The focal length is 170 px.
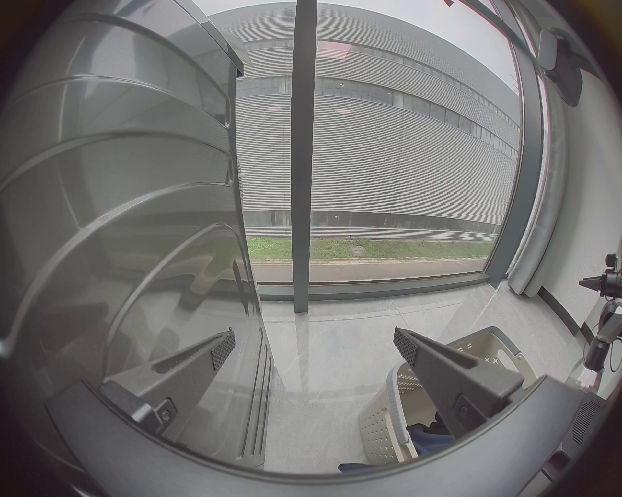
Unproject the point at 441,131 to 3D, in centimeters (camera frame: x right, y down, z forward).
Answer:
(60.9, -54.7, 55.8)

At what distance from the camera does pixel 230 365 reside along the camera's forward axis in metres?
0.207

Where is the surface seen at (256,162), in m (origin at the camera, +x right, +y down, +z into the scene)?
(-0.209, -0.331, 0.590)

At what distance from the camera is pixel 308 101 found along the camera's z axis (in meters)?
0.398

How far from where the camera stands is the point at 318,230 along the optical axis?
0.776 metres

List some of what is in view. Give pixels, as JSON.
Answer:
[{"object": "machine", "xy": [129, 193]}, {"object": "basket", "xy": [382, 415]}]

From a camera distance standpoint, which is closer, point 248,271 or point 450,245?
point 248,271

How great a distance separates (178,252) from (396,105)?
0.855 meters

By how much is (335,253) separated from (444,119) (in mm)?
856

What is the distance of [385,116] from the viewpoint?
543 mm

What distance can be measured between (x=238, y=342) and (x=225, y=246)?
16.2 cm

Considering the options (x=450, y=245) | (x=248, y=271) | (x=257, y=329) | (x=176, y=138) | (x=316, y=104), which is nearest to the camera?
(x=176, y=138)

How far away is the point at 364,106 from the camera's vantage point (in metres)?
0.525

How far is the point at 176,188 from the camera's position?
11.8cm

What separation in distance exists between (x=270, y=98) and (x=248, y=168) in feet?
0.906

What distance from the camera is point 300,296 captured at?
29.11 inches

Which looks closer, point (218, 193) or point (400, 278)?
point (218, 193)

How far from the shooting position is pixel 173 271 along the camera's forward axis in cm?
11.9
